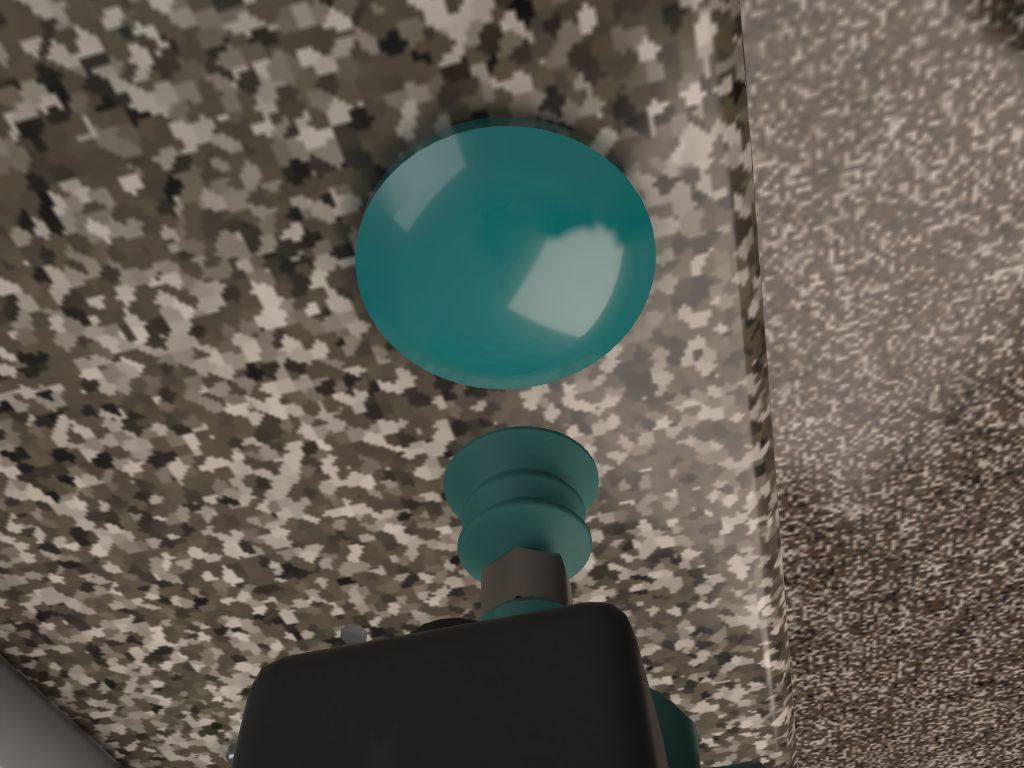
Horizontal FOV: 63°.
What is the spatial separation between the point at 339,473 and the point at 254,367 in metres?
0.040

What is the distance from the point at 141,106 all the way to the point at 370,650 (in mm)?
138

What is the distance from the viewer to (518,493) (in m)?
0.122

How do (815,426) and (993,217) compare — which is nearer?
(993,217)

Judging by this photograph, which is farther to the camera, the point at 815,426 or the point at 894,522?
the point at 894,522

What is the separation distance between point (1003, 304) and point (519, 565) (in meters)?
1.268

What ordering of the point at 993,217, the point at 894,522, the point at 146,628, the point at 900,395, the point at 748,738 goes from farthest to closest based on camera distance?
the point at 894,522, the point at 900,395, the point at 993,217, the point at 748,738, the point at 146,628

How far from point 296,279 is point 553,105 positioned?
6.9 centimetres

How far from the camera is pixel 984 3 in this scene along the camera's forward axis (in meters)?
0.921

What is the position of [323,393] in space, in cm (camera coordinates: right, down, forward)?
(-4.7, 0.2, 21.0)

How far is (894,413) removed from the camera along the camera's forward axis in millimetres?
1288

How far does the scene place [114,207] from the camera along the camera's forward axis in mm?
177

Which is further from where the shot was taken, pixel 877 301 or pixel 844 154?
pixel 877 301

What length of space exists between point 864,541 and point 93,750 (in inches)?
55.56

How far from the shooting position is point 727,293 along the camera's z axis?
19.6 centimetres

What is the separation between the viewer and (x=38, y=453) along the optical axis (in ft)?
0.717

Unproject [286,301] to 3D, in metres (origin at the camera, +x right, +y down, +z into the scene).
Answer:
(-0.052, -0.019, 0.193)

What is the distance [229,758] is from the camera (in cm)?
30.4

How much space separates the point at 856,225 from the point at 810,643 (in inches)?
36.63

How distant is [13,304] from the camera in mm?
191

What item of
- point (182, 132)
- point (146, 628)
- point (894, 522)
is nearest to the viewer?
point (182, 132)

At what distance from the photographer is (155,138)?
0.168m

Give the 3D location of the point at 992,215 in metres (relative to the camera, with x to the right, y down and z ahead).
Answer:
(0.624, -0.219, 1.083)
